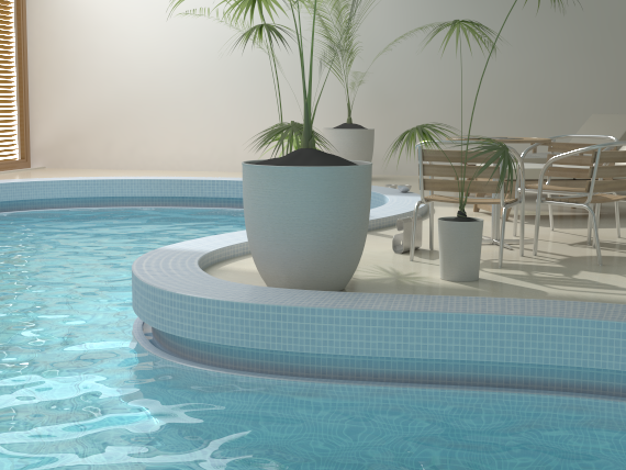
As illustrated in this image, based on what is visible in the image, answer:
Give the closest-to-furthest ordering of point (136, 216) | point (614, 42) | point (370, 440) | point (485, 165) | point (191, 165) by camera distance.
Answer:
1. point (370, 440)
2. point (485, 165)
3. point (136, 216)
4. point (614, 42)
5. point (191, 165)

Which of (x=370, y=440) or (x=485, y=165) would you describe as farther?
(x=485, y=165)

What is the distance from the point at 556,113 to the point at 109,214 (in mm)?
5916

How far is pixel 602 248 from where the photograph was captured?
6.45 meters

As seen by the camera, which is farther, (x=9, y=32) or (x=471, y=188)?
(x=9, y=32)

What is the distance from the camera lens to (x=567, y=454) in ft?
11.0

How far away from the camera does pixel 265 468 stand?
3.23m

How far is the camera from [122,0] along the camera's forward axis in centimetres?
1363

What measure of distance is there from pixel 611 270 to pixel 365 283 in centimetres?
151

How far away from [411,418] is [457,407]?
0.24 m

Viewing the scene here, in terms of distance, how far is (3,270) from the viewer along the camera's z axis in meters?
7.01

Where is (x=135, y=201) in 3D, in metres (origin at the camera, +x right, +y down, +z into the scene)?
(-2.06, -0.39, 11.37)

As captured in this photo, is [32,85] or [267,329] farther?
[32,85]

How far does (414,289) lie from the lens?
4.99m

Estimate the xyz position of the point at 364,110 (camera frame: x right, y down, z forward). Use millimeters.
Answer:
(692, -1687, 13140)

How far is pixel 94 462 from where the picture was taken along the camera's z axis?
10.7 feet

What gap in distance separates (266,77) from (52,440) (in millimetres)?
10284

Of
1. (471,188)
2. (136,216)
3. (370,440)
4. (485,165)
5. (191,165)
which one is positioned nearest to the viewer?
(370,440)

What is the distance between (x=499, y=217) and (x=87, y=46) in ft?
29.1

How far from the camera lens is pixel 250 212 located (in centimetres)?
479

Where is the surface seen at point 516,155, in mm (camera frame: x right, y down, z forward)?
(1216, -475, 5785)

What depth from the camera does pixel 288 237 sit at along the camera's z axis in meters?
4.67

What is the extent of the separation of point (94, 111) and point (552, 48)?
6.41 meters
